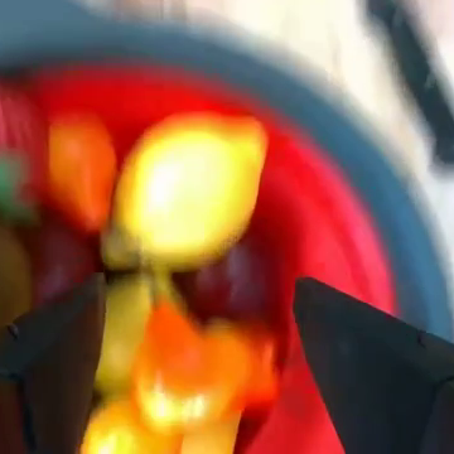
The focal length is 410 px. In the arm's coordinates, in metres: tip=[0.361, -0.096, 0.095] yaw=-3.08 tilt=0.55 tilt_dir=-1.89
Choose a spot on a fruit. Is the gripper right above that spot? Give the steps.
Fruit: pixel (187, 187)
Where the gripper would land: (184, 301)
Offset right in the picture ≈ -0.002 m
Offset up in the picture ≈ 0.034 m
Picture right, in the arm's axes = (cos(yaw), sin(yaw)) = (cos(-3.08), sin(-3.08)) = (-0.998, -0.062)
Picture up, in the arm's axes = (-sin(yaw), cos(yaw)) = (0.062, -0.998)
Move = offset right × picture right + offset up × picture up = -0.002 × (-0.998, -0.062) + 0.034 × (0.062, -0.998) = (0.004, -0.034) m
Target = tip + move = (0.361, -0.096) + (0.004, -0.034) = (0.365, -0.130) m
Length of the move = √(0.004² + (-0.034)²) = 0.034 m
Lined up (within 0.02 m)? 0.034 ≥ 0.02, so no
